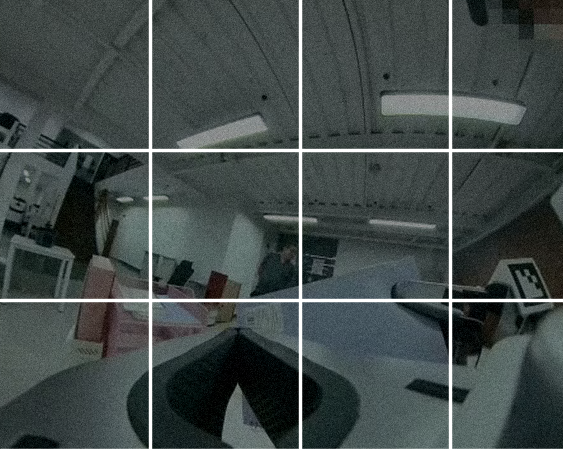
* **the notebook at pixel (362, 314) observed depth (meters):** 0.2
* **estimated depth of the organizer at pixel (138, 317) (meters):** 0.3
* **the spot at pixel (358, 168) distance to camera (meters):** 2.8
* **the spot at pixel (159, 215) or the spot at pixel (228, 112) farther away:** spot at pixel (159, 215)
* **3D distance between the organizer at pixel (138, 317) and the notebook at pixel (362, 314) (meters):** 0.5
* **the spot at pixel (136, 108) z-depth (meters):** 1.9
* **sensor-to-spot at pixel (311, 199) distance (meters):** 4.1
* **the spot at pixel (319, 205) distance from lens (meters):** 4.2
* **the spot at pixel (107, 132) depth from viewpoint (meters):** 2.1
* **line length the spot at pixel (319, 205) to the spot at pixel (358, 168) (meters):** 1.5
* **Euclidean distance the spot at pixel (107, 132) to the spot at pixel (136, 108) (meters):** 0.8
